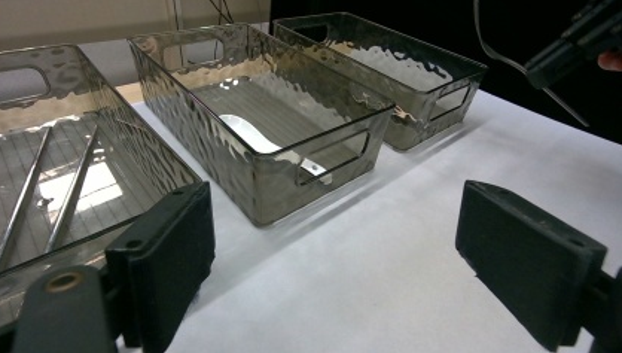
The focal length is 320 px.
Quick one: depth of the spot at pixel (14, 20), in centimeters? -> Roughly 100.4 centimeters from the viewpoint.
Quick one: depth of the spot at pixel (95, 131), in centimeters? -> Roughly 33.5 centimeters from the viewpoint.
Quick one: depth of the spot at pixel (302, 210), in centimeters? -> Roughly 28.8 centimeters from the viewpoint.
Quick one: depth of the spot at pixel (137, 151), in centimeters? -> Roughly 27.9 centimeters from the viewpoint.
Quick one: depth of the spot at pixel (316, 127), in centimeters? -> Roughly 39.1 centimeters from the viewpoint.
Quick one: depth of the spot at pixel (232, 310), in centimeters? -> Roughly 21.2 centimeters from the viewpoint.
